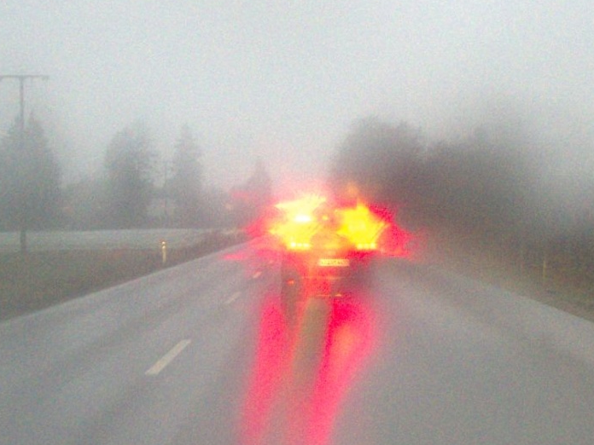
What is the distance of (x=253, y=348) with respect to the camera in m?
22.1

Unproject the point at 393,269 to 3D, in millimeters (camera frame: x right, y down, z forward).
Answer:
(1572, 729, 22257)

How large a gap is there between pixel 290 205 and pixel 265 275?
1.15 metres

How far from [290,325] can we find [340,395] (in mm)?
1338

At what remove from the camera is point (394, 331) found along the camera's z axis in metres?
22.2

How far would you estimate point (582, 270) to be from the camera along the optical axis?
126 feet

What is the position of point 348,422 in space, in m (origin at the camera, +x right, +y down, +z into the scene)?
(0.83, 3.07, 22.10)

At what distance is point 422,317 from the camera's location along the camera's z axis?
72.2 ft

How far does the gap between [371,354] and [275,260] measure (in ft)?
6.94

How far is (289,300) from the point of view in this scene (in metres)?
22.2

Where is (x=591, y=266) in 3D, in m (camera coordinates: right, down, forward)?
(8.52, 1.21, 39.64)

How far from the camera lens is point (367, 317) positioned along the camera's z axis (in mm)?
22123

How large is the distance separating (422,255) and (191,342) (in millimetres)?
5861

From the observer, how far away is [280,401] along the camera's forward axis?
72.4 ft

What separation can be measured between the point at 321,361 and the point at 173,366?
725 centimetres

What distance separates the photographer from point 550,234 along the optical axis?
154 ft

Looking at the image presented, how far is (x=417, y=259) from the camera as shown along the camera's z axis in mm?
22207

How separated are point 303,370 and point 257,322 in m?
1.04
